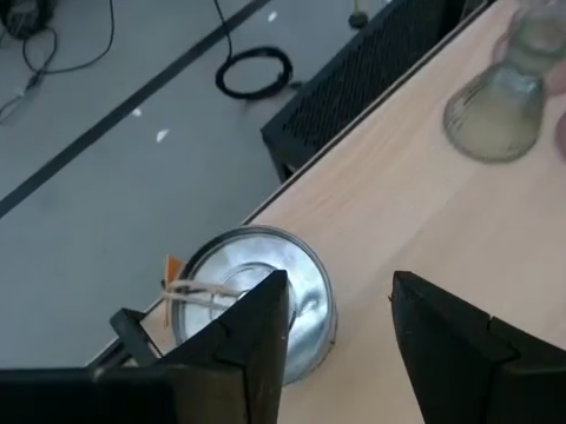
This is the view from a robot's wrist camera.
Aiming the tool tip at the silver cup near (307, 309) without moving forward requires 0.3 inches left and 1.7 inches down.
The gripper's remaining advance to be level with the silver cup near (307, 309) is 1.9 inches.
